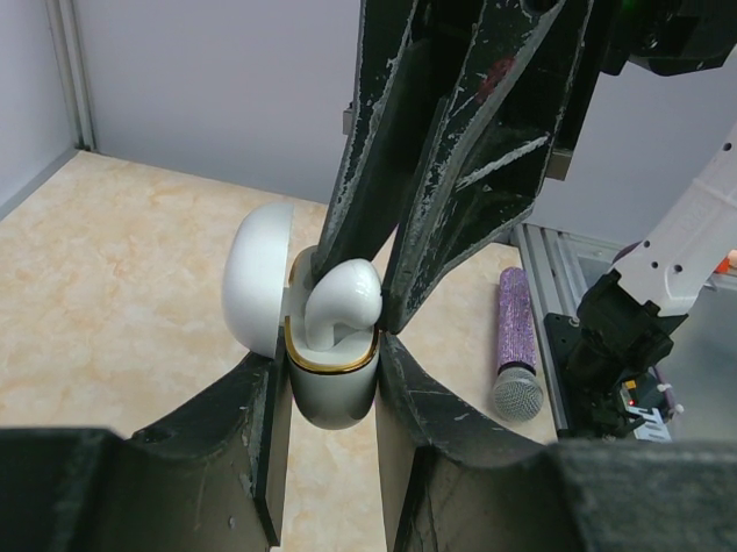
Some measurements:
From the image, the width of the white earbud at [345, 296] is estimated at 0.5 inches.
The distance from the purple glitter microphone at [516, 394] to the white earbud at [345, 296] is 18.4 inches.
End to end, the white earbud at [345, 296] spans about 0.8 inches.
